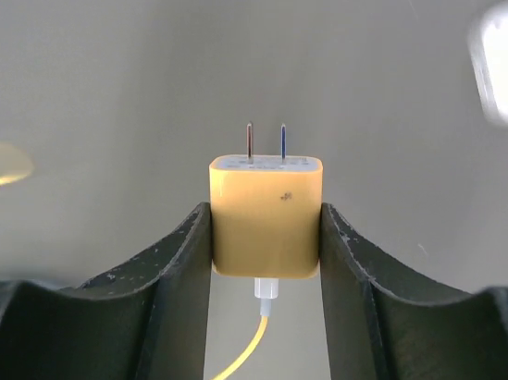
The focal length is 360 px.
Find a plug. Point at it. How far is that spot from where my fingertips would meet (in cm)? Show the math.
Where the fingertips would meet: at (269, 213), depth: about 14.9 cm
Plug: at (265, 195), depth: about 12.9 cm
Ahead = object depth - fingertip depth = 12.9 - 14.9 = -2.0 cm
Right of the fingertips: about -0.1 cm
Down from the fingertips: about -0.9 cm
Total distance = sqrt(ahead^2 + right^2 + down^2) = sqrt((-2.0)^2 + (-0.1)^2 + (-0.9)^2) = 2.2 cm
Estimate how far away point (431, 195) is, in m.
0.252
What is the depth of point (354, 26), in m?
0.240
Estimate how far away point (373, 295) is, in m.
0.069
